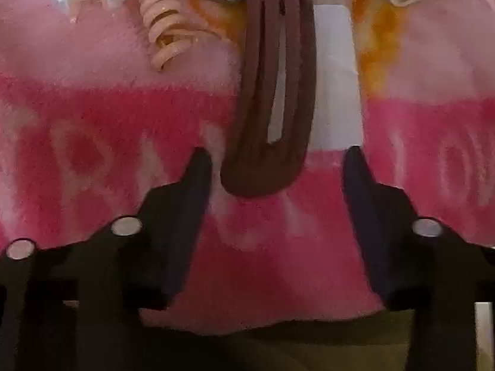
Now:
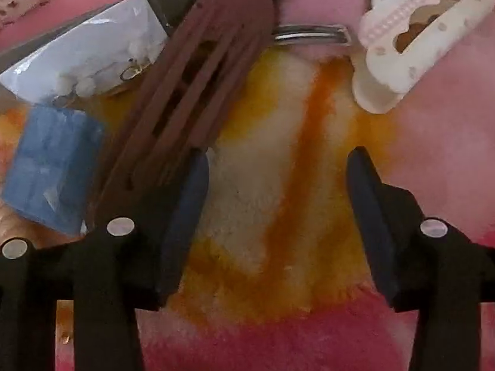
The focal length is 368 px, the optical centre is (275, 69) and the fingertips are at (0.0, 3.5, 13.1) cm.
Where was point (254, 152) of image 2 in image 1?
out of view
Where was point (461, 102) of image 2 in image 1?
[446, 25]
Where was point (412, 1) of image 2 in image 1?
out of view
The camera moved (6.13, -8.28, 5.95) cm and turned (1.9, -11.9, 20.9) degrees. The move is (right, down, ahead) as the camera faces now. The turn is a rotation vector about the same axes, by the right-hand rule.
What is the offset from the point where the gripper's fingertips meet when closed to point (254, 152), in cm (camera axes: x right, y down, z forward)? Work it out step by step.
In image 1: out of view, so can't triangulate
Estimated depth ≈ 13.2 cm
Right of the camera = (x - centre x) × depth / focal length = (254 - 275) × 13.2 / 368 = -0.8 cm
Down from the camera = (y - centre y) × depth / focal length = (152 - 69) × 13.2 / 368 = 3.0 cm
Offset = (right, down, depth) - fingertips = (-0.8, 3.0, 13.2) - (0.0, 3.5, 13.1) = (-0.8, -0.5, 0.1) cm
Is that point where the fingertips would close? yes
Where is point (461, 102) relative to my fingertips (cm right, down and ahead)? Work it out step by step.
In image 1: (446, 25)
Lens distortion: too large to triangulate
Estimated depth ≈ 13.9 cm
Right of the camera ≈ 7.8 cm
Down from the camera ≈ 1.4 cm
Offset = (right, down, depth) - fingertips = (7.8, 1.4, 13.9) - (0.0, 3.5, 13.1) = (7.8, -2.1, 0.8) cm
Is that point where the fingertips would close? no
